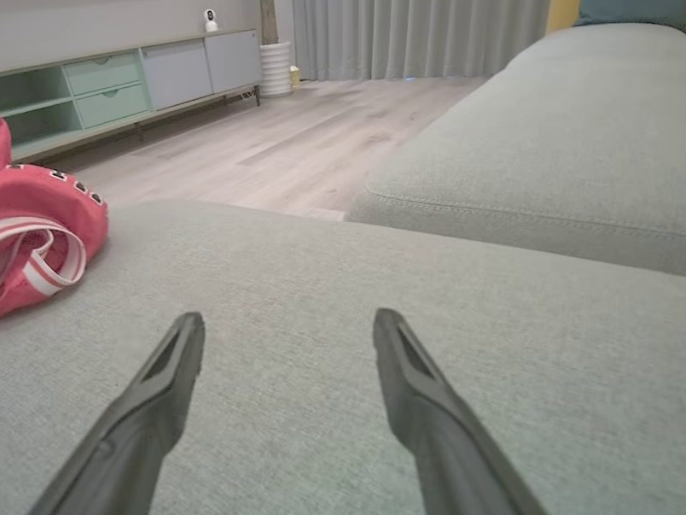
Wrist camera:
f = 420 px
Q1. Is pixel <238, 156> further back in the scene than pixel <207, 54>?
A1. no

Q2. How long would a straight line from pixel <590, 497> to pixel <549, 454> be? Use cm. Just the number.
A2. 1.8

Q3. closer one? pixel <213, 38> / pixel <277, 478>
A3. pixel <277, 478>

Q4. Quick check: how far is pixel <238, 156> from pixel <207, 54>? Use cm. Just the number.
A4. 104.9

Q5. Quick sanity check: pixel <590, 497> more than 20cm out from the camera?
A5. no

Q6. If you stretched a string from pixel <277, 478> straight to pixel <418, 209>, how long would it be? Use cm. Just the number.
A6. 40.6

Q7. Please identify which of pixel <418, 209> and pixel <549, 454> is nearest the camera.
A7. pixel <549, 454>

